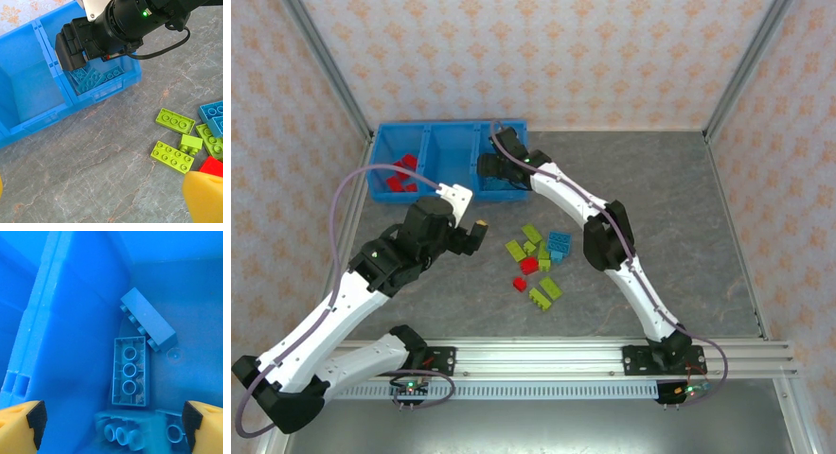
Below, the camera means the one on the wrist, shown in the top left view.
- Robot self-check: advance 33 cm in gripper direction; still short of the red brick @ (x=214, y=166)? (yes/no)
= no
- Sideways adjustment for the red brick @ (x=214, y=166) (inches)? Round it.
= right by 8
